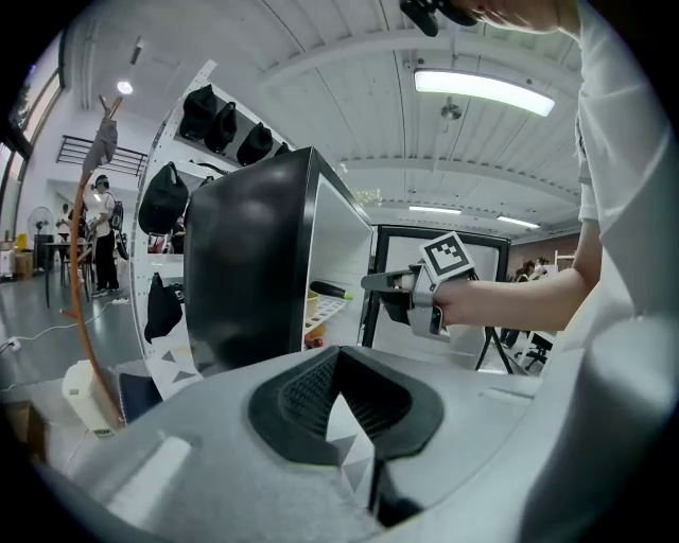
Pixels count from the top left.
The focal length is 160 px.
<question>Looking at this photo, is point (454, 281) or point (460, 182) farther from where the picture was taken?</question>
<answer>point (460, 182)</answer>
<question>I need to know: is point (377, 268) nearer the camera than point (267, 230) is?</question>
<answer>No</answer>
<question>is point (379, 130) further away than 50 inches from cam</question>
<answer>Yes</answer>
